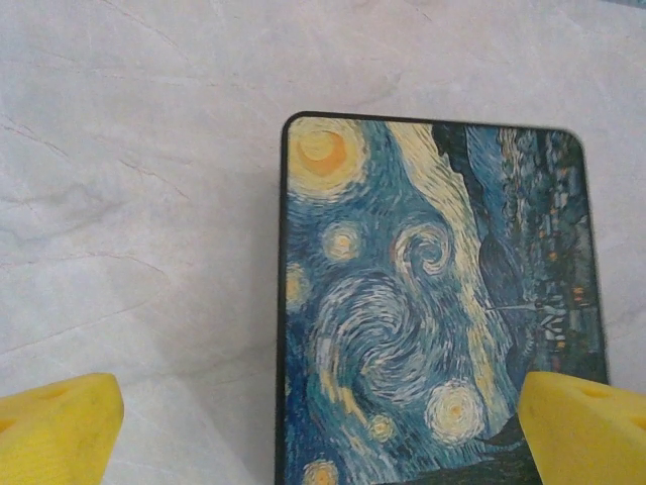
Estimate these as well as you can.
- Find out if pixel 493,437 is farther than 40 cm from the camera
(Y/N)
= N
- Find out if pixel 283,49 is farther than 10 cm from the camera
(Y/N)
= Y
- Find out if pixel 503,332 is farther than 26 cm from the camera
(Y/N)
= N
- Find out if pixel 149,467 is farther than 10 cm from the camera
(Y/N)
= Y
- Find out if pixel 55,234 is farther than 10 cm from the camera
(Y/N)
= Y
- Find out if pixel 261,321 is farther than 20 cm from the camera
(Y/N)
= Y
